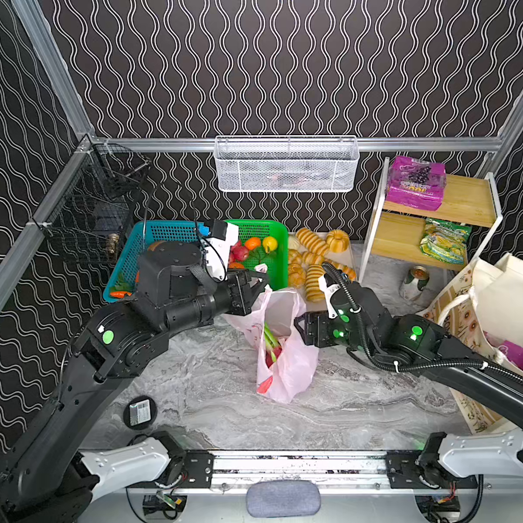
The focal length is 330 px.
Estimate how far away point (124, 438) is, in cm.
80.8
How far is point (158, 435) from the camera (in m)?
0.67
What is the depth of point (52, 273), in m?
0.80
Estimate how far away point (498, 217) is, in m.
0.79
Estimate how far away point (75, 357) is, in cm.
38.0
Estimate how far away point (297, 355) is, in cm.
74.5
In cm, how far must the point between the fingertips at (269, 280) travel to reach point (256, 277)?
3.9
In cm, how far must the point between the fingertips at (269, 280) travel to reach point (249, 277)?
9.3
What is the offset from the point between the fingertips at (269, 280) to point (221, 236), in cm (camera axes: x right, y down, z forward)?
-7.2, -6.8, -7.2
